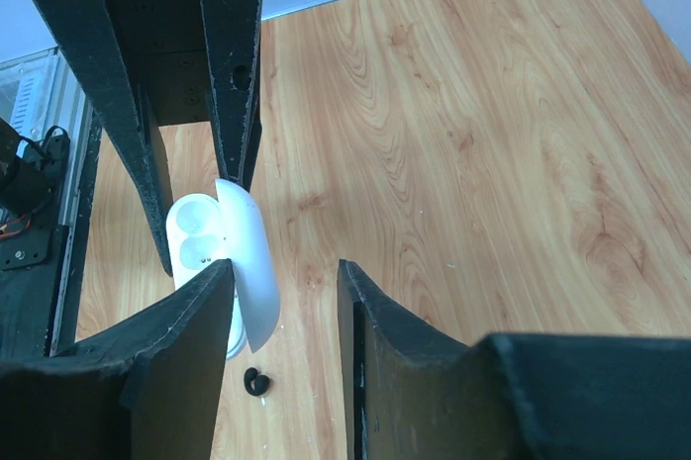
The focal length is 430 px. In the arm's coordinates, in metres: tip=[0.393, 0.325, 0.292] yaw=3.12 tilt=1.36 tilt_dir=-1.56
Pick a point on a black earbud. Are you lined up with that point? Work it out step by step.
Black earbud: at (256, 381)
Going straight down, the gripper lands at: (346, 377)
Gap right in the image ≈ -0.083 m
Gap up in the image ≈ -0.002 m
Image right, in the arm's axes = (cos(yaw), sin(yaw)) = (cos(3.12), sin(3.12)) = (-1.000, 0.022)
Image up, in the arm's axes = (-sin(yaw), cos(yaw)) = (-0.022, -1.000)
Move = gap right × image right + gap up × image up = -0.083 × (-1.000, 0.022) + (-0.002) × (-0.022, -1.000) = (0.083, 0.000) m
New position = tip + move = (0.393, 0.325) + (0.083, 0.000) = (0.476, 0.325) m
Length of the move = √(0.083² + 0.000²) = 0.083 m
Lined up (within 0.02 m)? 0.083 ≥ 0.02, so no
